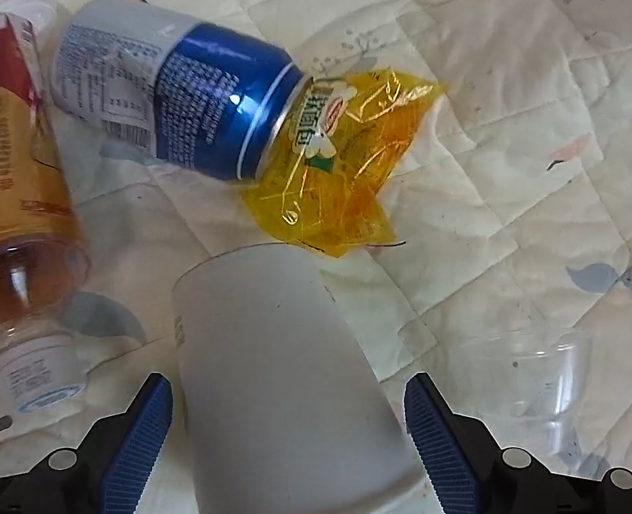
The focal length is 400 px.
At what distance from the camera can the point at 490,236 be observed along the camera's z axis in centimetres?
21.5

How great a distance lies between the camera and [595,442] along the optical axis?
0.178 m

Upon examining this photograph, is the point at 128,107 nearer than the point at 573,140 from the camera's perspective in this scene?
Yes

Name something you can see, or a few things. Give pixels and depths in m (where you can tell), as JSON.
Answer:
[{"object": "white paper cup", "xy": [286, 400], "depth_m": 0.097}, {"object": "quilted cloth", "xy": [516, 59], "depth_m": 0.157}, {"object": "yellow plastic wrapper", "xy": [345, 157], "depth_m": 0.173}, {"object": "clear plastic cup", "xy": [535, 381]}, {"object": "blue-and-silver can", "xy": [175, 85], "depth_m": 0.136}]

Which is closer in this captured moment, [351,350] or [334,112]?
[351,350]

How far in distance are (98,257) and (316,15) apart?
172 millimetres

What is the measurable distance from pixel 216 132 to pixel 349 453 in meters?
0.119

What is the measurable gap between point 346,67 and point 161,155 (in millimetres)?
107

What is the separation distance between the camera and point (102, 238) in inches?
6.34

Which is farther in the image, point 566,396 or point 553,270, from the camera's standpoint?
point 553,270

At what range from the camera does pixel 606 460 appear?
0.175 m

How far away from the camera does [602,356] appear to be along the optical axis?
0.192 m

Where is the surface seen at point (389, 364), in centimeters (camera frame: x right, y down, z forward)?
(3.3, 4.7, 17.3)

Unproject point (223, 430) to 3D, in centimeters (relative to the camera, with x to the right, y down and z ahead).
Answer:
(-2.4, 4.6, 9.7)

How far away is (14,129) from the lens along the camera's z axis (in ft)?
0.355

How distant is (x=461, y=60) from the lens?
0.175m

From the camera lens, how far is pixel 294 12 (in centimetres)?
20.1

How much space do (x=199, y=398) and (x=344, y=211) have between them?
10.4cm
